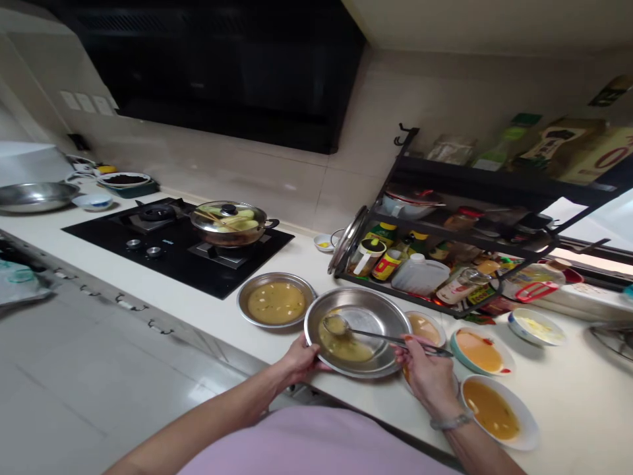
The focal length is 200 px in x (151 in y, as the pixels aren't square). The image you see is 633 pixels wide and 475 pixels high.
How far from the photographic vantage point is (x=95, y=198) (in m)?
0.907

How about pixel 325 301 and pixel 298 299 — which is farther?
pixel 298 299

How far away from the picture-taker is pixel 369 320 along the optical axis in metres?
0.567

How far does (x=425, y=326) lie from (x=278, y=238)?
24.80 inches

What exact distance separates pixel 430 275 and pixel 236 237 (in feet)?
2.042

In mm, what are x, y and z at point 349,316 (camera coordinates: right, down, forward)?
(94, 296, 583)

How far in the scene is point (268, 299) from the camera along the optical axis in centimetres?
58.3

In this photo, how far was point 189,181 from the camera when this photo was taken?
3.852 ft

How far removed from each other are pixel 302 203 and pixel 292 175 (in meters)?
0.211

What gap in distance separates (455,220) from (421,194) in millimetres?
121

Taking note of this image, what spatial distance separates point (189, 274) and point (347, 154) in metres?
0.712

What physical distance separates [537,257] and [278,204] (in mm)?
969

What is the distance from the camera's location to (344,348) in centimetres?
50.4

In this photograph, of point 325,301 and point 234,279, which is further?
point 234,279

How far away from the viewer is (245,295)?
22.70 inches

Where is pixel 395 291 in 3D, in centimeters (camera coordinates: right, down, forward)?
(27.1, 24.8, 71.4)

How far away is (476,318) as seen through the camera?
0.649 meters

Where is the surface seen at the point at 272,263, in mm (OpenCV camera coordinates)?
(-168, 131, 762)

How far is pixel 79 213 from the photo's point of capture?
84.7 centimetres

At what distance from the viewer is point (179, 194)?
1.026 m
